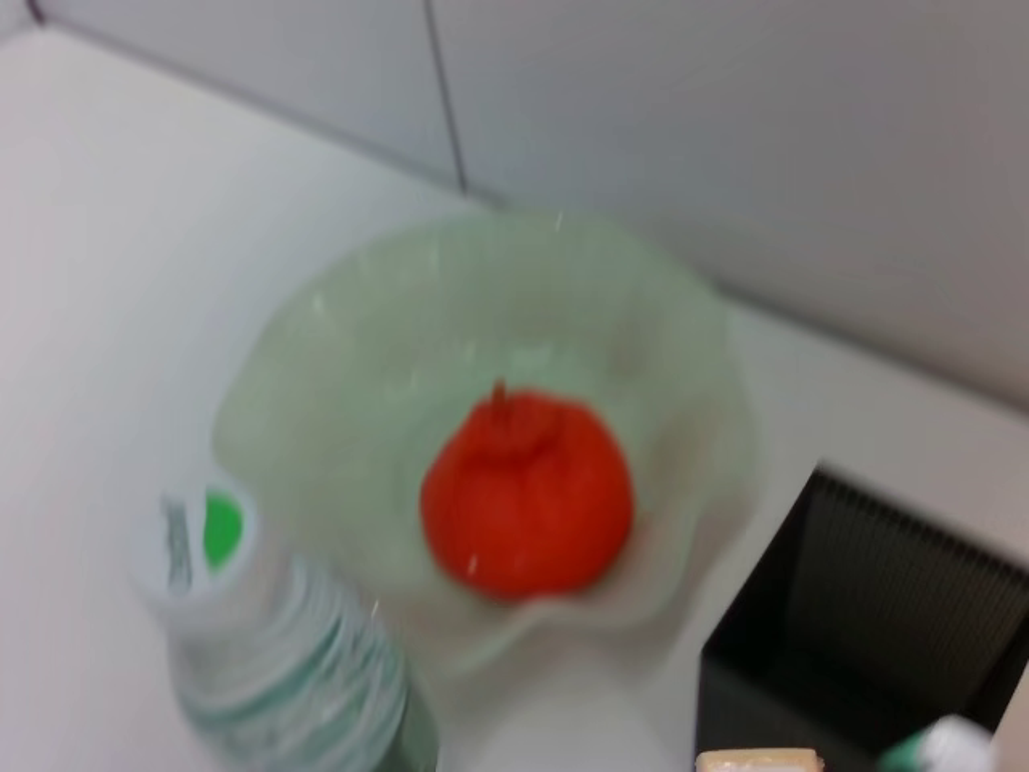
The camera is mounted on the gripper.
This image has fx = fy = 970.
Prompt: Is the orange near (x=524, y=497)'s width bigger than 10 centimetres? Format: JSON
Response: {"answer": false}

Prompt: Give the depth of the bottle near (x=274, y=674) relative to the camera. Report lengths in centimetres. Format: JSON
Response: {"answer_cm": 25.0}

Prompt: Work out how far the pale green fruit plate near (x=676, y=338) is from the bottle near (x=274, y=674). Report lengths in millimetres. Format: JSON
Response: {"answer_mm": 233}

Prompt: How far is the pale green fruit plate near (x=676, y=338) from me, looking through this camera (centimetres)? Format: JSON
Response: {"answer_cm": 41.9}

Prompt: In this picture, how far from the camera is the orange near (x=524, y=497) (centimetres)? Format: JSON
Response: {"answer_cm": 36.7}

